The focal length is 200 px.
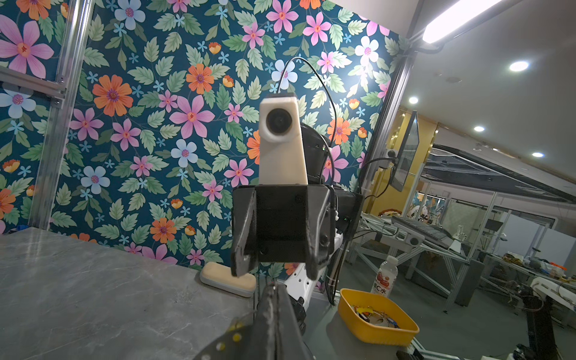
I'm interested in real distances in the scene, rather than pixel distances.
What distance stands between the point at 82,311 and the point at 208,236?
0.36m

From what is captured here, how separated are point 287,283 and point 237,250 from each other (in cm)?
36.6

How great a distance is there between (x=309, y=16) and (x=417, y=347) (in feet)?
3.43

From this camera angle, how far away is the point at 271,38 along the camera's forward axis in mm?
651

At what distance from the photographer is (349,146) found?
0.73 meters

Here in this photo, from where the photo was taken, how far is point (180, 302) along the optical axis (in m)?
0.53

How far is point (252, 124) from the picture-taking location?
69.0cm

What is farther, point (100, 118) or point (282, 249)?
point (100, 118)

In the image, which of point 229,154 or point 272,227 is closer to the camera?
point 272,227

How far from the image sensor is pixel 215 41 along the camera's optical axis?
0.64 m

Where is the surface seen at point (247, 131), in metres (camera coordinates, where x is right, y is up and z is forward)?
(-0.102, 0.161, 0.693)

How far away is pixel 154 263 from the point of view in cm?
63.7

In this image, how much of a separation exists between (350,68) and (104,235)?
3.299 feet

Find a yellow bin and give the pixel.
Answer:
(377, 318)

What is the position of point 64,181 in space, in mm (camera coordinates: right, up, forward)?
(-696, 2, 659)

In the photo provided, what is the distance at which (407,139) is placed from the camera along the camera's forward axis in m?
0.58

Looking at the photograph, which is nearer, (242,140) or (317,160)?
(317,160)

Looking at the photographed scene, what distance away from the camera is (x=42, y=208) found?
0.64 metres

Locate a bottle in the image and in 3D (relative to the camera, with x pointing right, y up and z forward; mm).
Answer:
(384, 278), at (433, -360, 803)
